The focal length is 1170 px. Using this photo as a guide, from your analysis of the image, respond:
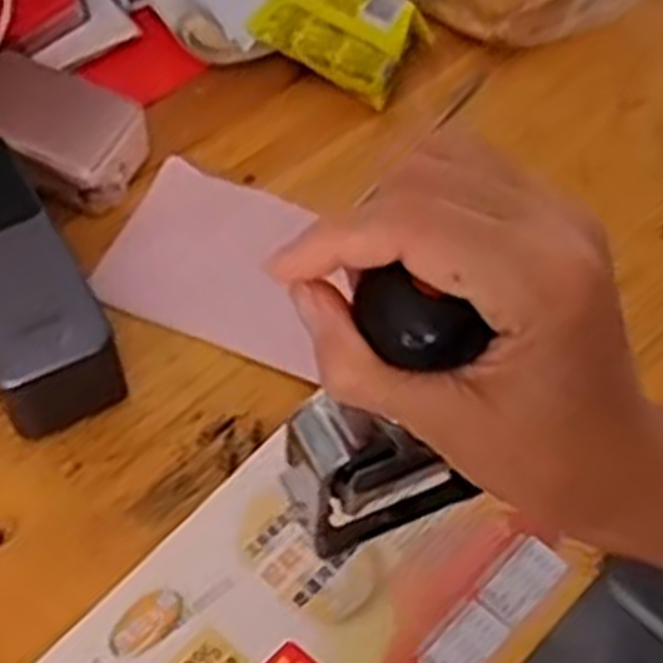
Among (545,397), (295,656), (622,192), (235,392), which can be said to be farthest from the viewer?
(622,192)

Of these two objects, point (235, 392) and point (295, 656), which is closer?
point (295, 656)

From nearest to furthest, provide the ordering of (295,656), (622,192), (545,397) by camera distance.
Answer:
(545,397) < (295,656) < (622,192)

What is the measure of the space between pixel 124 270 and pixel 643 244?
26.0 centimetres

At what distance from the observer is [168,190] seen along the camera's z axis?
60.3 centimetres

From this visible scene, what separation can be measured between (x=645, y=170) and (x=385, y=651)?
0.937ft

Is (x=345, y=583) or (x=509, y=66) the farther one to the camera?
(x=509, y=66)

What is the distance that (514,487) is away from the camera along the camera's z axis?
0.321 m

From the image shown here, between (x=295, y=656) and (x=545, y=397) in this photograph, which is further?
(x=295, y=656)

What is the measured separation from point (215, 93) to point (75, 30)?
79 mm

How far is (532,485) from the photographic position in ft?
1.049

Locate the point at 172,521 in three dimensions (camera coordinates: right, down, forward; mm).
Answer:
(-68, 81, 498)

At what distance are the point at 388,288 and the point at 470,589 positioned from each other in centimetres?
20.6

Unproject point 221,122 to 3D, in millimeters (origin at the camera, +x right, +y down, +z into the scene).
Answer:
(-57, -107, 640)

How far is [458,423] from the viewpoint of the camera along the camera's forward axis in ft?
1.029

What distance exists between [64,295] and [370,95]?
8.06 inches

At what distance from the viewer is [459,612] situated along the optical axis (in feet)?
1.535

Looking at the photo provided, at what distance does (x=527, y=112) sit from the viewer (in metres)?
0.625

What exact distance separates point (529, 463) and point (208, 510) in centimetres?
20.1

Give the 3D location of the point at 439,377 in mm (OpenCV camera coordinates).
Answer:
(29, 12, 311)

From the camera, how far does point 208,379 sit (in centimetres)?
53.4

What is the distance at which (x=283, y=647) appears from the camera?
0.459m

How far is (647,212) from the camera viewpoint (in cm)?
58.7
